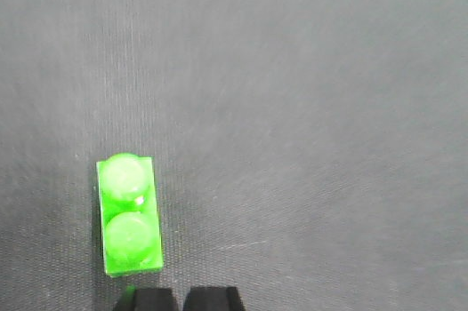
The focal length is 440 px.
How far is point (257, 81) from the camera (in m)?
0.30
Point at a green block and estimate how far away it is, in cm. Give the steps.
Position in the image: (126, 185)
Edges: (123, 154), (134, 273)
Apparent span = √((134 - 123)² + (273 - 154)²) = 120 px
Physical span ≈ 6.4 cm
Distance = focal length × physical span / apparent span = 440 × 6.4 / 120 = 23.5 cm
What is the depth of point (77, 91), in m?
0.29
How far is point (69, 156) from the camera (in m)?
0.28
